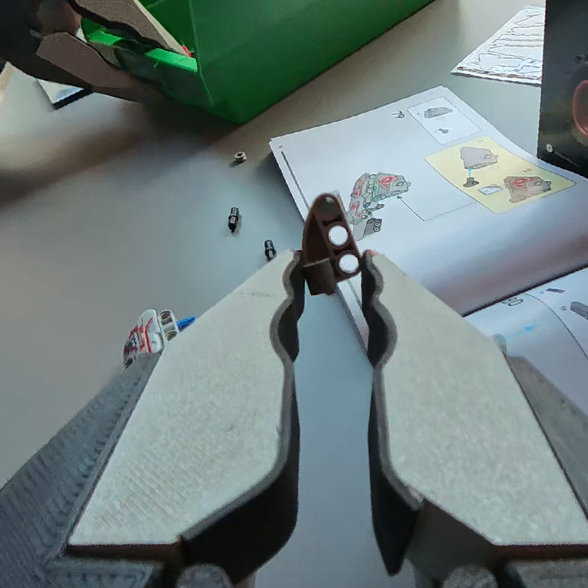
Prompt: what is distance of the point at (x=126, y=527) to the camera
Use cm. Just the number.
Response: 7

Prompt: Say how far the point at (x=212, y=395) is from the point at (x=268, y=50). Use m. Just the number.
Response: 0.35

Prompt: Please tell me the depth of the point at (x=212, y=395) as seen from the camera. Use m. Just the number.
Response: 0.09

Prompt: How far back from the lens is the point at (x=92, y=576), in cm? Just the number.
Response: 6

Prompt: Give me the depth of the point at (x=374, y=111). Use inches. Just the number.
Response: 14

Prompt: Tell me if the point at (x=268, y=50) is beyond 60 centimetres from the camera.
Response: nope

